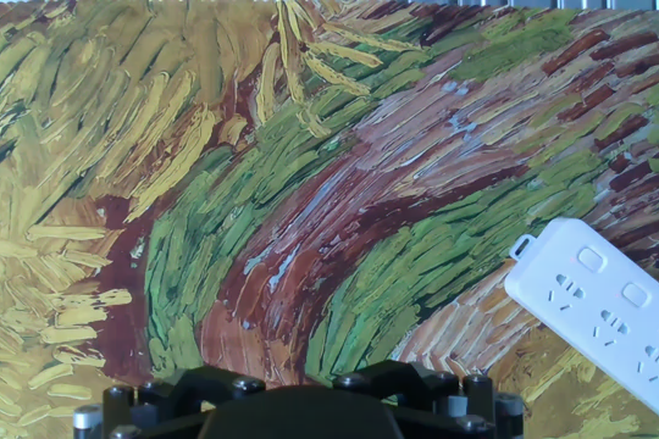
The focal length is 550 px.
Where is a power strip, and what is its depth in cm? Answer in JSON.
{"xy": [575, 281], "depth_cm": 40.2}
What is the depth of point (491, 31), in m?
0.428
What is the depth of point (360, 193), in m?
0.426
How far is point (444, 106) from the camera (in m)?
0.427
